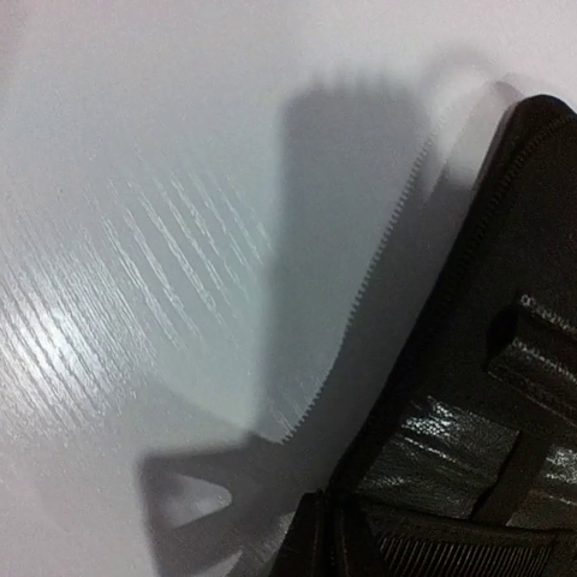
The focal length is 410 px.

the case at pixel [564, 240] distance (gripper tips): 94 mm.
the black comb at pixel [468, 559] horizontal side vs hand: Right.
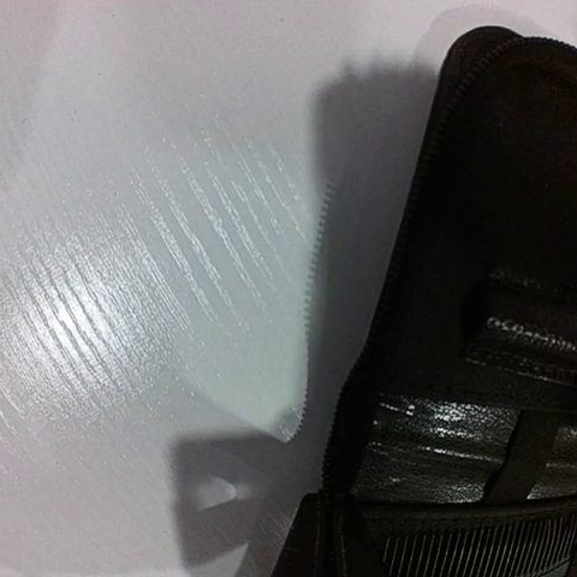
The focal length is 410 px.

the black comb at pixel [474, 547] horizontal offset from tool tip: Right: 44 mm.
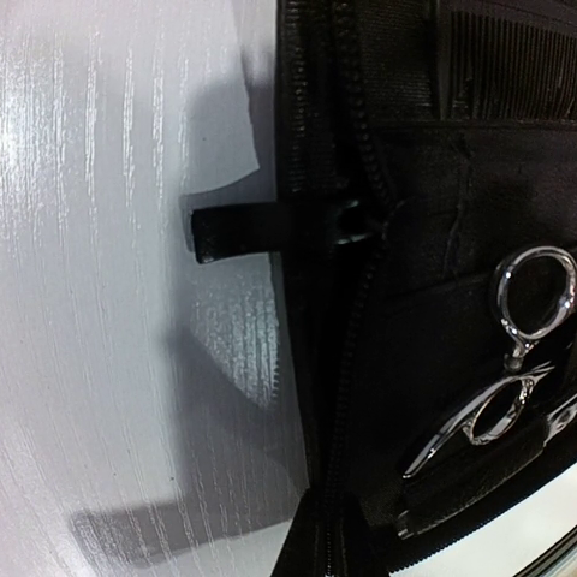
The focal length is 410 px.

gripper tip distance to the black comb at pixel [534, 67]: 111 mm.
